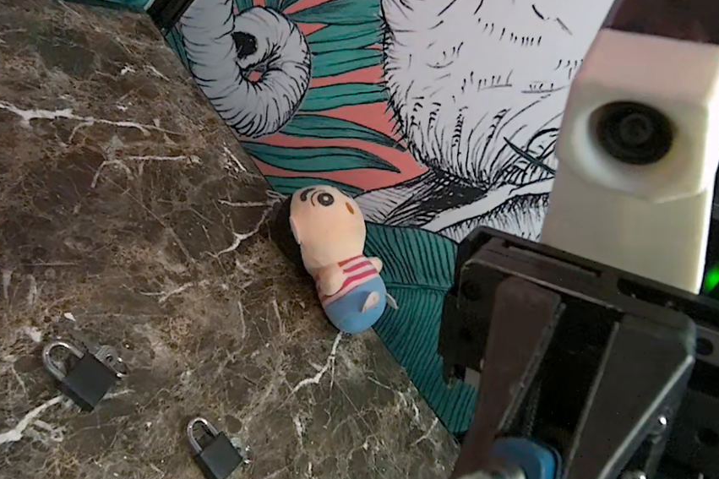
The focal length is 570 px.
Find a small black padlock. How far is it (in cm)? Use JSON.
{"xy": [89, 377], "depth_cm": 40.1}
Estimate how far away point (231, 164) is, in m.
0.721
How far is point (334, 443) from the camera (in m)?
0.575
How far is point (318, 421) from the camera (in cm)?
57.6
